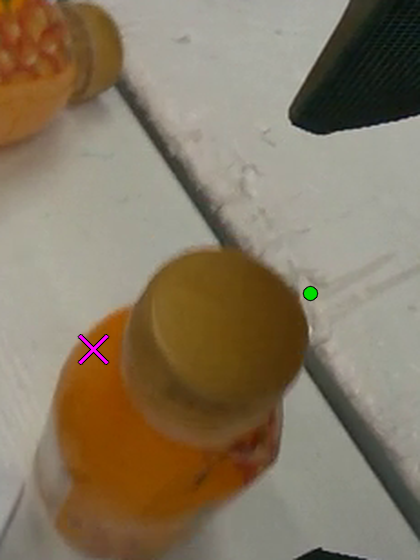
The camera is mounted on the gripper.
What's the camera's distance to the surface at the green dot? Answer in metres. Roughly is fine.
0.31 meters
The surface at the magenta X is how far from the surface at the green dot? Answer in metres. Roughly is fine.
0.15 meters
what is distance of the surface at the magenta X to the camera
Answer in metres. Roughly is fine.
0.18 meters
